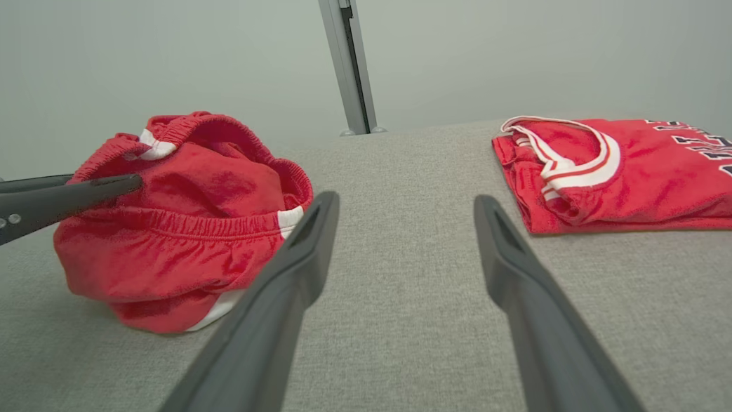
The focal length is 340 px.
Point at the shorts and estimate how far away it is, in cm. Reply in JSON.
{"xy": [187, 216], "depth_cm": 22.9}
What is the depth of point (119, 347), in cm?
21.4
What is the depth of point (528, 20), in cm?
62.6
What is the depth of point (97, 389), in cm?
19.3
